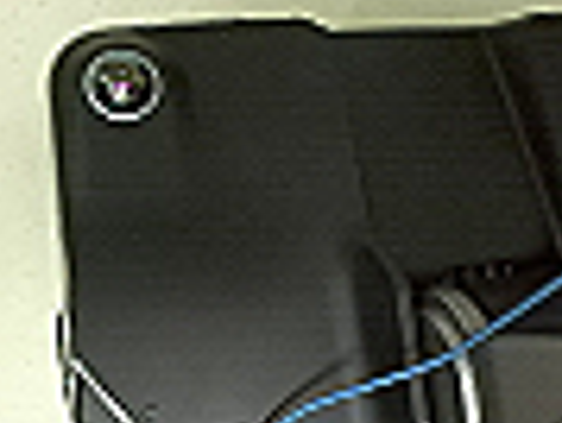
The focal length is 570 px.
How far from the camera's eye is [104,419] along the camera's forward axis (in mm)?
400

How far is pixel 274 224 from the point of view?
43.4 centimetres

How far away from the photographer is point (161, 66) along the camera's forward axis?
1.457 ft

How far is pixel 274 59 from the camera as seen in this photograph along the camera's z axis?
0.464m

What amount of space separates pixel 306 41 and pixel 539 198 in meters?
0.253

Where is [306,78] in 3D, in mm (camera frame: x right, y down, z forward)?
(21, -108, 464)

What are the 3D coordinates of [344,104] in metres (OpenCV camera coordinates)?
(0.052, -0.087, 0.463)

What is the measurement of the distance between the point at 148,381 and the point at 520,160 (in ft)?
1.224

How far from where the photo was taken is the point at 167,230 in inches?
16.76

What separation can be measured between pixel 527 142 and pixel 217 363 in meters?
0.341

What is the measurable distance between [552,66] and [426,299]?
28.1cm

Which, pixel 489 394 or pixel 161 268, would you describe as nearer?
pixel 489 394

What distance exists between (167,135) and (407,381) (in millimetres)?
247

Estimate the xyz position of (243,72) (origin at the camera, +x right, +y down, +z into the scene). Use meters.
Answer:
(-0.029, -0.110, 0.458)

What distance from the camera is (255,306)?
418mm

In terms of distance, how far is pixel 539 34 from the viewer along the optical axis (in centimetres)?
51.9

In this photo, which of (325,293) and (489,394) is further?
(325,293)

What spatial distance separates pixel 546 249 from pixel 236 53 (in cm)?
31.6

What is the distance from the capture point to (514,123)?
0.529m

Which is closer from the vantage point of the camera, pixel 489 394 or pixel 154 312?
pixel 489 394

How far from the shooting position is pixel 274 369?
407mm
